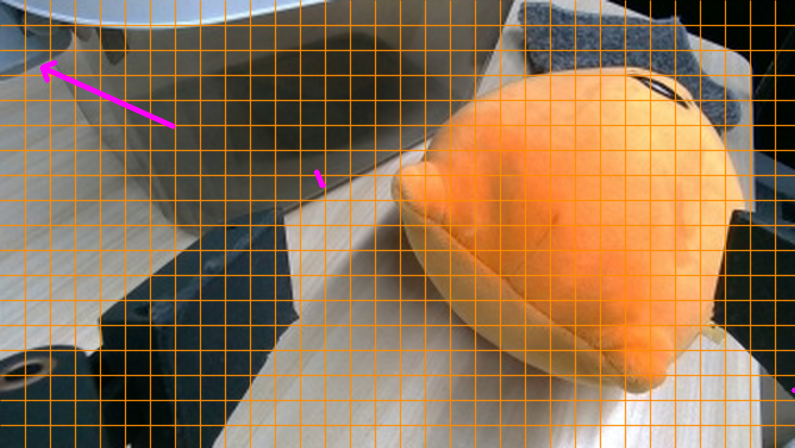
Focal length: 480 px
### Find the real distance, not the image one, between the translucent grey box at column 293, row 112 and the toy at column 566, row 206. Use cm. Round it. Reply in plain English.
The real-world distance between the translucent grey box at column 293, row 112 and the toy at column 566, row 206 is approximately 12 cm.

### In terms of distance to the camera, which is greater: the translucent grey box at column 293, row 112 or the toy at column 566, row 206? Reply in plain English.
Between the translucent grey box at column 293, row 112 and the toy at column 566, row 206, the object deeper in the scene is the translucent grey box.

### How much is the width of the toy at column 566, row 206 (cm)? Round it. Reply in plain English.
The span of the toy at column 566, row 206 from edge to edge is 12 cm.

